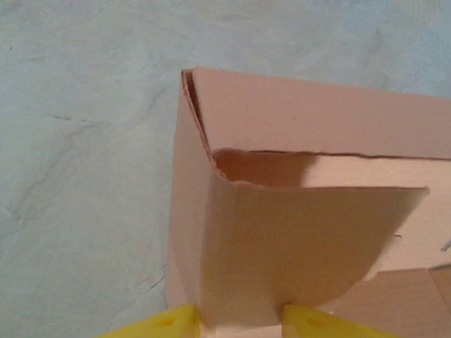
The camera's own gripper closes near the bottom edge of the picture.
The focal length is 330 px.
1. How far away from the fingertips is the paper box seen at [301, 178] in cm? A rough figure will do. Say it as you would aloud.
Five centimetres.
